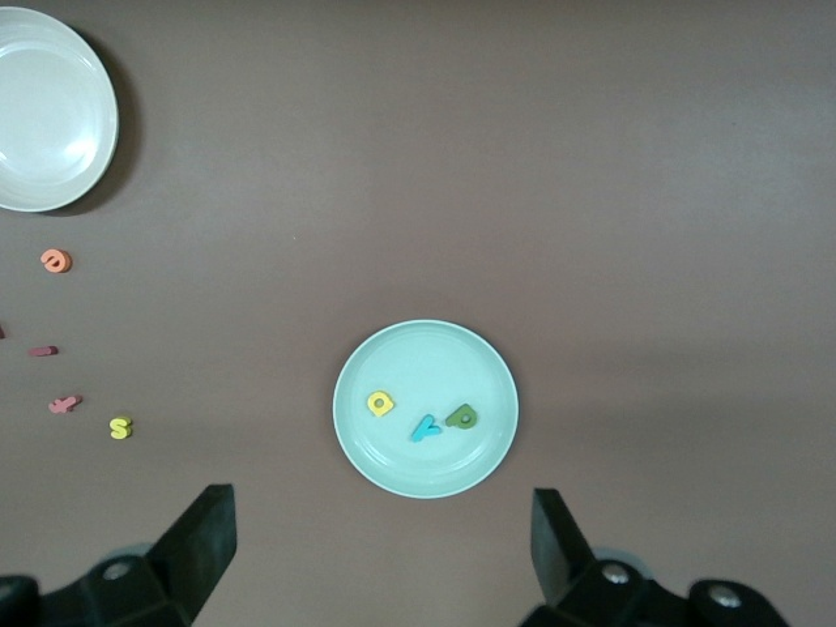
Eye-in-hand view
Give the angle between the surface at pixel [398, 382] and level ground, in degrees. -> 2 degrees
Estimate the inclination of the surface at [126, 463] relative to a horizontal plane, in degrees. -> 0 degrees
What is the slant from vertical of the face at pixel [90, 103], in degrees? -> 83 degrees
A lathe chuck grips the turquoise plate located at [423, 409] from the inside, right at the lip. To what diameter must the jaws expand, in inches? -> 7 in
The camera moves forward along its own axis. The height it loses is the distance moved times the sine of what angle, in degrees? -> 82 degrees
